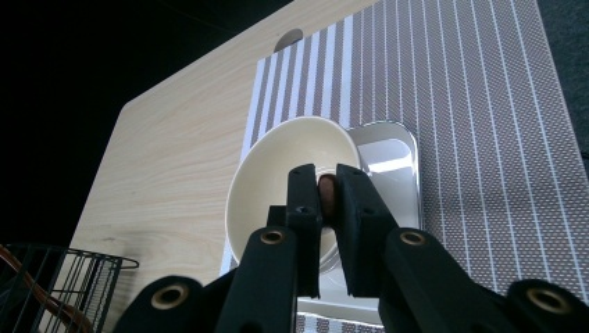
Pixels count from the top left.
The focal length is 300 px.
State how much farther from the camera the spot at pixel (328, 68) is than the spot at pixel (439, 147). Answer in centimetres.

It's 11.1 centimeters deeper.

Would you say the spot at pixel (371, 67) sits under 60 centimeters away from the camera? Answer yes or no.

Yes.

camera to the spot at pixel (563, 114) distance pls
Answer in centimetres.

Maybe 18.8 centimeters.

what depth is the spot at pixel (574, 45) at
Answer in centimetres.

About 78.1 centimeters.

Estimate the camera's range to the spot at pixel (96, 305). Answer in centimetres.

It's about 46.5 centimeters away.

